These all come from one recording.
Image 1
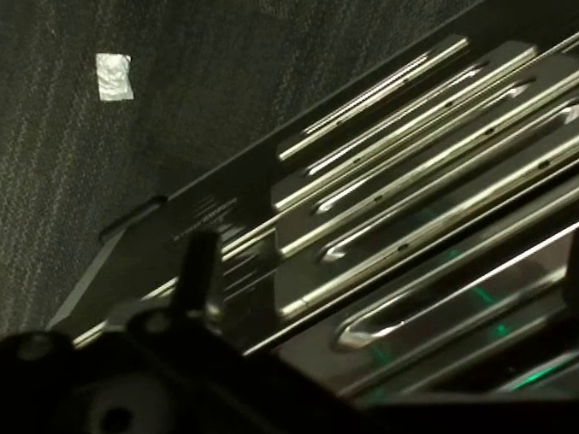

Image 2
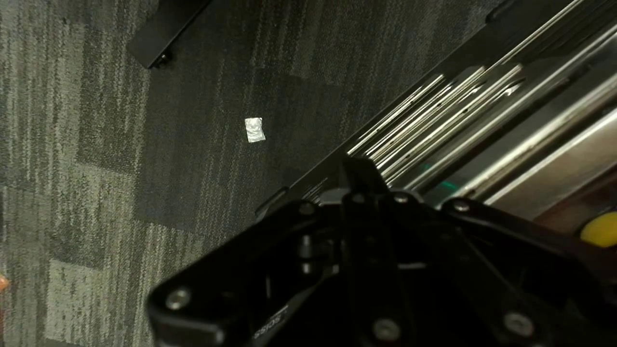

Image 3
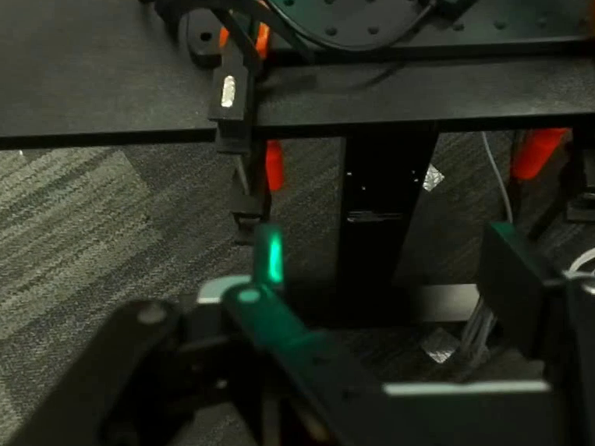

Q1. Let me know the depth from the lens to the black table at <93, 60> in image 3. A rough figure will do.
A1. 422 mm or so.

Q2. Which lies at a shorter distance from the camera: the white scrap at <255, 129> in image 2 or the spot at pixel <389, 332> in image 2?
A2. The spot at pixel <389, 332> in image 2 is closer to the camera.

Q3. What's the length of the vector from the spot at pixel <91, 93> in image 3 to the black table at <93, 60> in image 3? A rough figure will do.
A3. Straight line: 31 mm.

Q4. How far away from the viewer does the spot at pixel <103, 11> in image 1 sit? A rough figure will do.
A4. It's roughly 935 mm from the lens.

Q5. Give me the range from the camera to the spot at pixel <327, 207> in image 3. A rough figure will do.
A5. Looks like 1323 mm.

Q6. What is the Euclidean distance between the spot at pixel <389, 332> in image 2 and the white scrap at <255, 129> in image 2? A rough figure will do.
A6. approx 1024 mm

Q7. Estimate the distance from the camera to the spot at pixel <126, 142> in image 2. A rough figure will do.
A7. That's 1096 mm.

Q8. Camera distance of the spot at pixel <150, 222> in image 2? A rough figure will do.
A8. Roughly 1139 mm.

